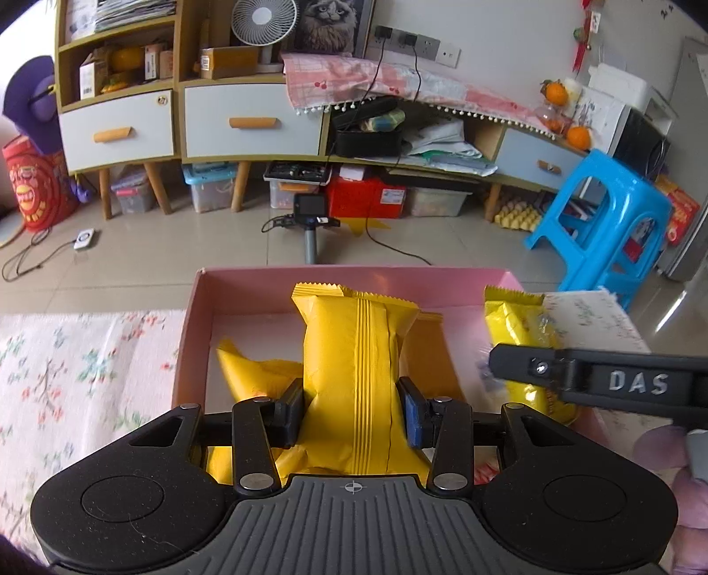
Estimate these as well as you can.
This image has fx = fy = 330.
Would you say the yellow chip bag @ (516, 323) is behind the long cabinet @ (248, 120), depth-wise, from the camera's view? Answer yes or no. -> no
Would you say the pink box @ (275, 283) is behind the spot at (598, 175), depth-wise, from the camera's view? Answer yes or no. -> no
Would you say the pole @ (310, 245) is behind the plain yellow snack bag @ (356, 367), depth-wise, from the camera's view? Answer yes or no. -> yes
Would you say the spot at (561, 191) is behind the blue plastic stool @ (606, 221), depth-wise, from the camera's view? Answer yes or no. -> yes
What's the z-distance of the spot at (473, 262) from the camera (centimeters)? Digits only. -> 94.7
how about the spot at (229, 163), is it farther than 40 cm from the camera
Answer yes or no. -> yes
